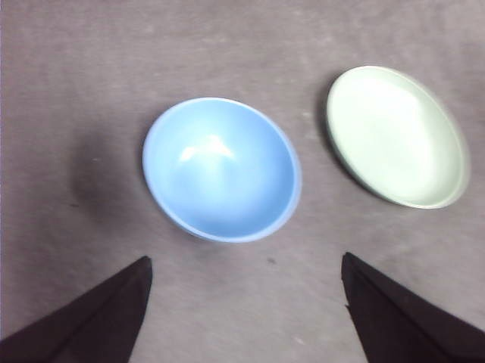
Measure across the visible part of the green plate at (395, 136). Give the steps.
Actual size: about 20.2 cm
Edges: (338, 76), (452, 202)
Size in pixels = sqrt((452 - 338)^2 + (202 - 76)^2) = 170 px
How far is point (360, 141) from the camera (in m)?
0.425
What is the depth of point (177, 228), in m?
0.320
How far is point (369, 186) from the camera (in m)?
0.388
